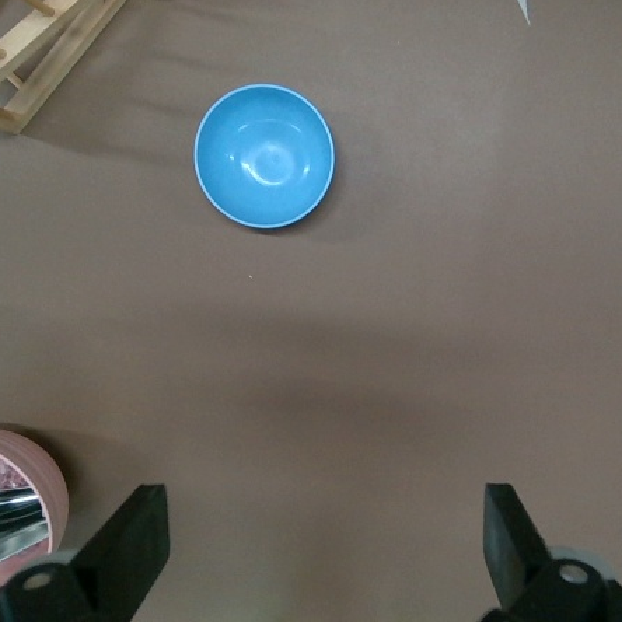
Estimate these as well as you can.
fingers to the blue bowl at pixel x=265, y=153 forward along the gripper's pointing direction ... 40.3 centimeters
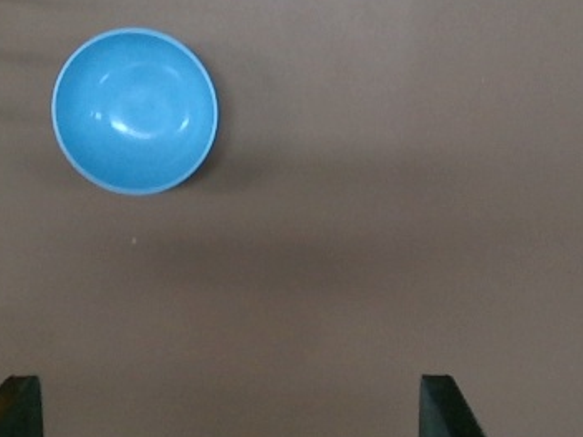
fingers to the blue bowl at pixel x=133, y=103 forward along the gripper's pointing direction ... 39.6 centimeters
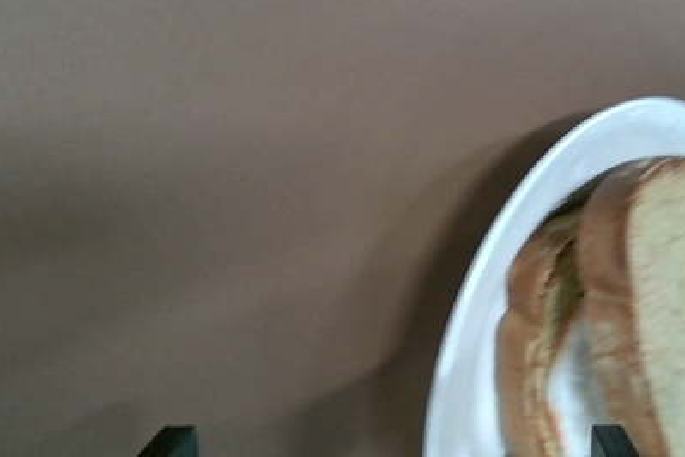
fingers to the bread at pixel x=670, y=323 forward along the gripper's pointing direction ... 7.3 centimeters
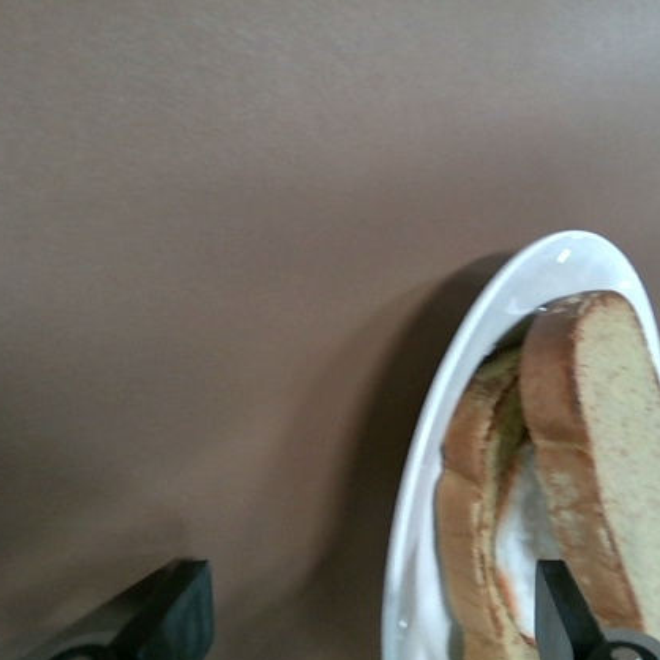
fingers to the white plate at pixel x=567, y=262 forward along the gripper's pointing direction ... 7.1 centimeters
